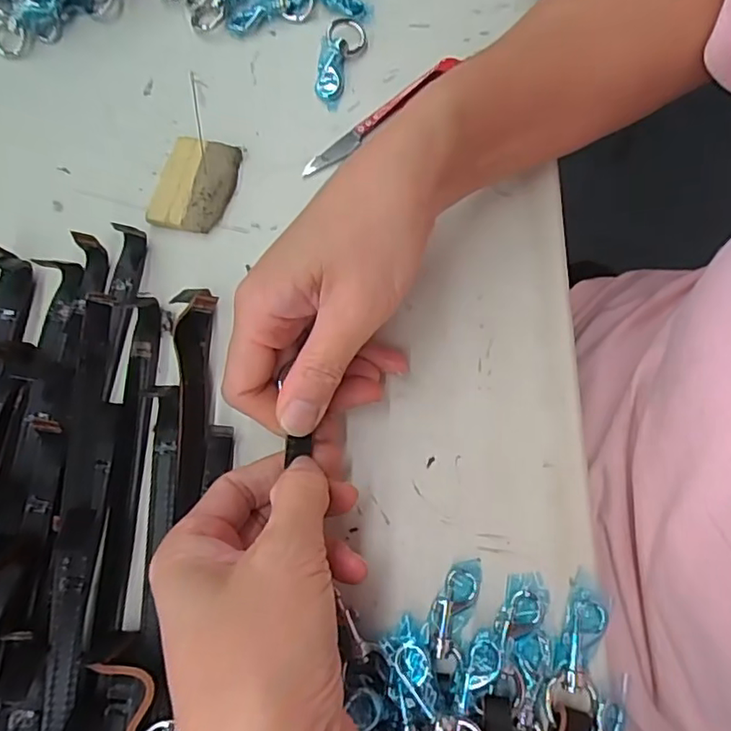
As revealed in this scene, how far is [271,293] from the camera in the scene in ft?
0.736

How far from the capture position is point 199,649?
16.3 cm

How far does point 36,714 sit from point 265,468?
0.434 feet

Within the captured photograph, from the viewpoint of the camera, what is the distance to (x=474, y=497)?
0.261 metres

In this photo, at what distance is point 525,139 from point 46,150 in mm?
265

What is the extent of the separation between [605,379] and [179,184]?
0.268 m

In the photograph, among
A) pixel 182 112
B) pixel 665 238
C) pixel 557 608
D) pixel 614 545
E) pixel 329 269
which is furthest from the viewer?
pixel 665 238

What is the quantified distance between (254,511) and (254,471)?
1.7 cm

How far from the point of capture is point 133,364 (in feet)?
0.928

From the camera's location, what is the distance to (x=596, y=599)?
0.242m

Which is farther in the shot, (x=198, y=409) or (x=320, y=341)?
(x=198, y=409)

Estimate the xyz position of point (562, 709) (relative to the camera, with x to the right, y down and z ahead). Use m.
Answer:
(0.078, 0.136, 0.228)

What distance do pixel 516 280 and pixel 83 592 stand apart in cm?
23.8

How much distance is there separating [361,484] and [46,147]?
26.3 centimetres

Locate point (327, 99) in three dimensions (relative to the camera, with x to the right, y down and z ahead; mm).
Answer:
(-22, -152, 328)

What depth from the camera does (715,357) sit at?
0.747 ft

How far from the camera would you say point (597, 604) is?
0.792 ft

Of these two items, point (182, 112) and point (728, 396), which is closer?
point (728, 396)

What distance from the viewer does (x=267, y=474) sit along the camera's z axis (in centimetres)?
24.0

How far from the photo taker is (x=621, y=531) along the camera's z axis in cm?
29.3

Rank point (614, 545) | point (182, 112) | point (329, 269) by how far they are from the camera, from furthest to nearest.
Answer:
1. point (182, 112)
2. point (614, 545)
3. point (329, 269)

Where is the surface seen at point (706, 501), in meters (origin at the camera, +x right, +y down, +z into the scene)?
(0.135, 0.054, 0.227)
